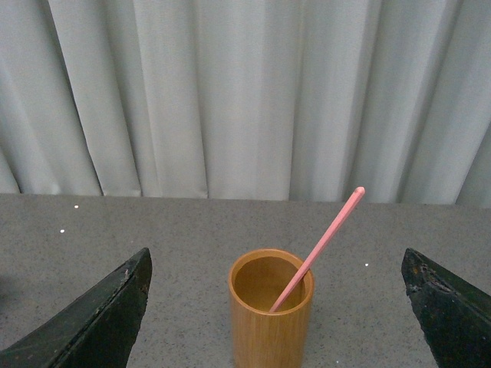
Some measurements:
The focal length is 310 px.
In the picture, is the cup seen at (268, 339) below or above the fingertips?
below

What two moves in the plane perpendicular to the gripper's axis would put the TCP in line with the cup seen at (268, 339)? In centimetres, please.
right: 1.2 centimetres; down: 18.7 centimetres

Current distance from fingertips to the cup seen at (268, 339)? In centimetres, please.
20.9 centimetres

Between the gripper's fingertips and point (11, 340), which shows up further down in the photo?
point (11, 340)

